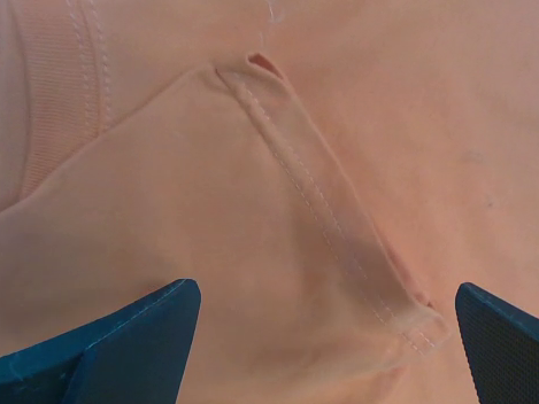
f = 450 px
Q1. Let me know the depth of the stitched sleeve hem at (348, 262). Measure in m. No need to be exact.
A1. Roughly 0.19 m.

Q2. How far must the arm move sideways so the gripper is aligned with the stitched sleeve hem at (348, 262), in m? No need to be exact.
A2. Right by 0.01 m.

